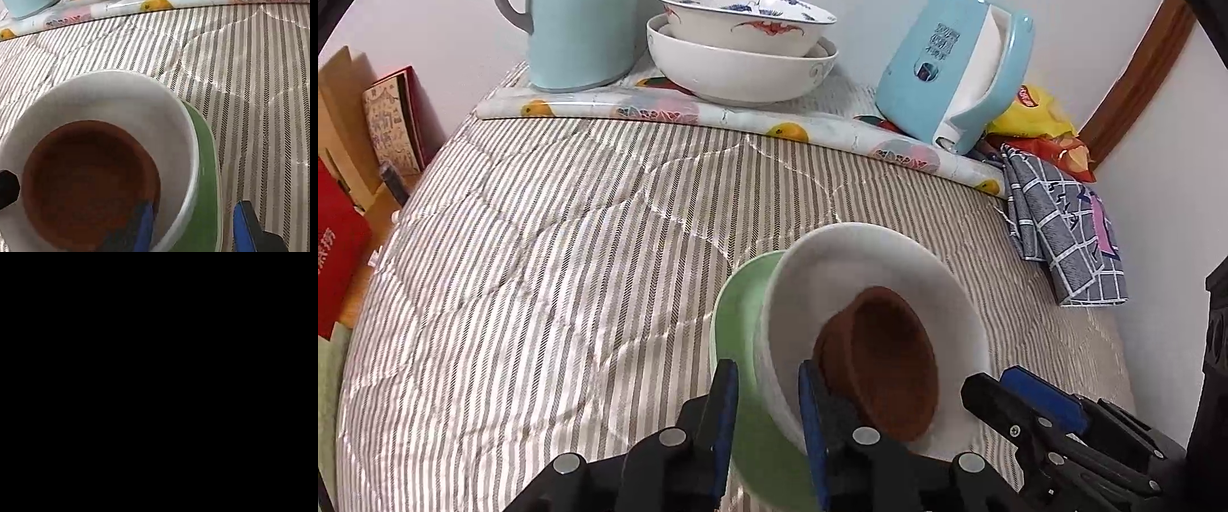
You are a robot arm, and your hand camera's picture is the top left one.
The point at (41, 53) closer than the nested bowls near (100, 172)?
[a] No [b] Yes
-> [a]
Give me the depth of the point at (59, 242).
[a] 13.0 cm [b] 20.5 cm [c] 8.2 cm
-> [a]
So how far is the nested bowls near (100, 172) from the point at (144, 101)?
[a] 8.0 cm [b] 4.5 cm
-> [b]
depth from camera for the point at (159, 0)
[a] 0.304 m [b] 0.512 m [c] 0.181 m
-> [a]
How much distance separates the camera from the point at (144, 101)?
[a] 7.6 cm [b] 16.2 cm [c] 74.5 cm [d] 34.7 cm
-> [b]
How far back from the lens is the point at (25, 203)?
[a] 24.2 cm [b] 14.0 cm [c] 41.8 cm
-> [b]
